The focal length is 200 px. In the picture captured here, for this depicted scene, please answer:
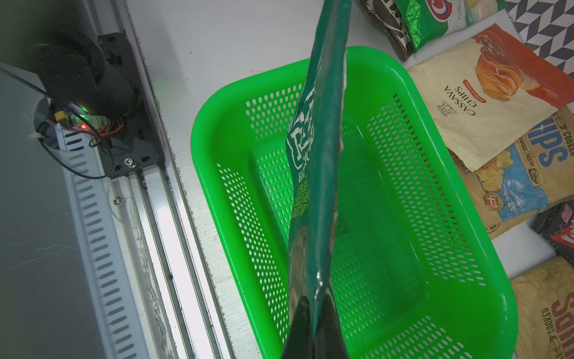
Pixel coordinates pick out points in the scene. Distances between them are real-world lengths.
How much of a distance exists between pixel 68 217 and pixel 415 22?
58.4 cm

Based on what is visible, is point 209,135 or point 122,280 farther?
point 122,280

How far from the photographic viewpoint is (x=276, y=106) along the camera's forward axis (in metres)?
0.253

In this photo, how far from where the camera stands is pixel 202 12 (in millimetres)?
340

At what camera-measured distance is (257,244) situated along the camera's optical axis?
228 millimetres

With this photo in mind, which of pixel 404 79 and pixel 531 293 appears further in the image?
pixel 531 293

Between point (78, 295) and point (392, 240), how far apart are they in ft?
1.395

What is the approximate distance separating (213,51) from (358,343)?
472mm

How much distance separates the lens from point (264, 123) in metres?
0.265

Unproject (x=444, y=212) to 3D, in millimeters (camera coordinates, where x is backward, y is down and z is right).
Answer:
(-239, 28, 173)

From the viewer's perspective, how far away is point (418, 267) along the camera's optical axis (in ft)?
0.992

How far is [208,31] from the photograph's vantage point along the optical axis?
1.102 ft

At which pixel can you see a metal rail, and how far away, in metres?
(162, 217), 0.276 metres

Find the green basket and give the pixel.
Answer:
(211,186)

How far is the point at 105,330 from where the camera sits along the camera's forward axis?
0.247m

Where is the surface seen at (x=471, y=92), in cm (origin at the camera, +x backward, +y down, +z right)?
(-34.8, -15.4, 29.8)

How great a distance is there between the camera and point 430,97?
346mm

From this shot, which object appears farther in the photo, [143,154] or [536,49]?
[536,49]

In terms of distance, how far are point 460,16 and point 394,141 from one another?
0.316m
